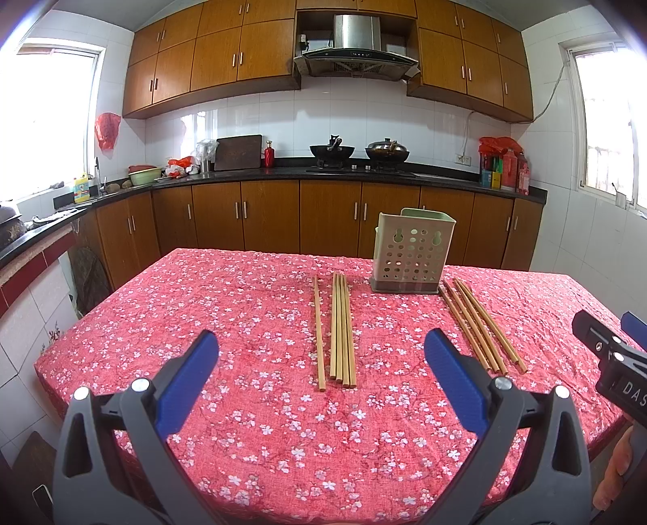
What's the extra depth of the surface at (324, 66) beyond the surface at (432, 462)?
49.3 in.
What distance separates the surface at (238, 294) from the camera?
16.4 in.
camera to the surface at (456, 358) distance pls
3.3 in.
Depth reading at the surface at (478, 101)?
53.1 in.
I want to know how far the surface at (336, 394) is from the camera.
9.3 in.
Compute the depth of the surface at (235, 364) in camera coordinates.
10.5 in.
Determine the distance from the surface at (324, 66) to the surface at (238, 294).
71.4 in.
